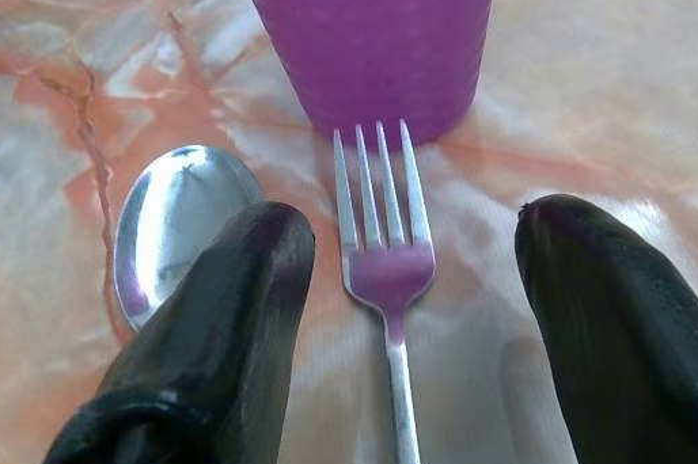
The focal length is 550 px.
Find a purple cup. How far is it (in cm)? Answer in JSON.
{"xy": [368, 37], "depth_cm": 13.0}
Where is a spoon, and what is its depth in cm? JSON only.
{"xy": [177, 231], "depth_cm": 13.1}
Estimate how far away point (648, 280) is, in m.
0.07
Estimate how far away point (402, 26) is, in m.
0.13
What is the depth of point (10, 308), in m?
0.15
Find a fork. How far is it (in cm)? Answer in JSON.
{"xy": [387, 292], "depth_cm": 13.2}
